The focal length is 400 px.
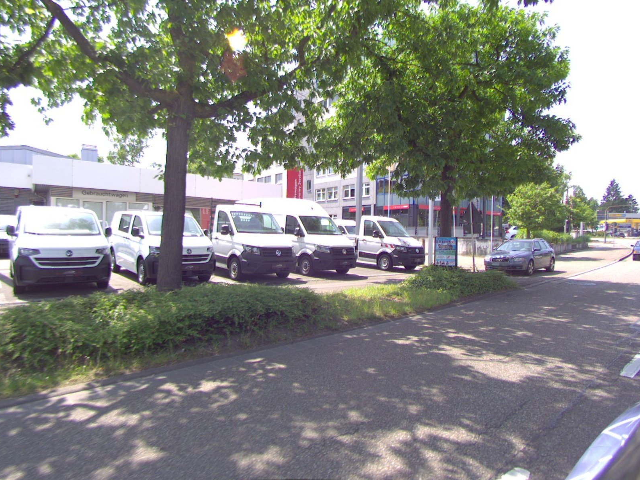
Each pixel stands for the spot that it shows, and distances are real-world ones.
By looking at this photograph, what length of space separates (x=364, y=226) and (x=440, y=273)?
23.3 ft

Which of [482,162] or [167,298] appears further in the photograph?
[482,162]

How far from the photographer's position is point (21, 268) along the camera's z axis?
321 inches

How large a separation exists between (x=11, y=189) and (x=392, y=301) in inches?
842

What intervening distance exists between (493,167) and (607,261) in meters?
14.2

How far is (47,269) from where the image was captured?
816 cm

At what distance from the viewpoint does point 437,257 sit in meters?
12.6

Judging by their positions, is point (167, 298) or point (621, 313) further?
point (621, 313)

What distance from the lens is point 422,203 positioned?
43728 millimetres

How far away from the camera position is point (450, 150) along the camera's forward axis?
468 inches

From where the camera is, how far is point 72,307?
559cm

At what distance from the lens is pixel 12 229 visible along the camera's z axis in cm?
870

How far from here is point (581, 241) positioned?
40773mm

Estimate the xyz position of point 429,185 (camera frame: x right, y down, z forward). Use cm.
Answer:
(328, -159, 1219)

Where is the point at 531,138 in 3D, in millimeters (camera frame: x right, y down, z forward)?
(7376, -3432, 14314)

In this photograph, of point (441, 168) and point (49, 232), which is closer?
point (49, 232)

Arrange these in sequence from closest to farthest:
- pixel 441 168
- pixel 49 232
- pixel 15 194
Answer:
pixel 49 232, pixel 441 168, pixel 15 194

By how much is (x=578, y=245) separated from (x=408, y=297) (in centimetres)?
3864

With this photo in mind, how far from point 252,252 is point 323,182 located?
44.4 m

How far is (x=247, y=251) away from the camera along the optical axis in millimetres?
11730

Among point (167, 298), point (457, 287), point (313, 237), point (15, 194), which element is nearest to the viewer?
point (167, 298)

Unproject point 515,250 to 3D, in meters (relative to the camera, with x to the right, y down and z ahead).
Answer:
(7.91, 0.41, 16.68)

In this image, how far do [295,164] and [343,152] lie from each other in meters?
1.40
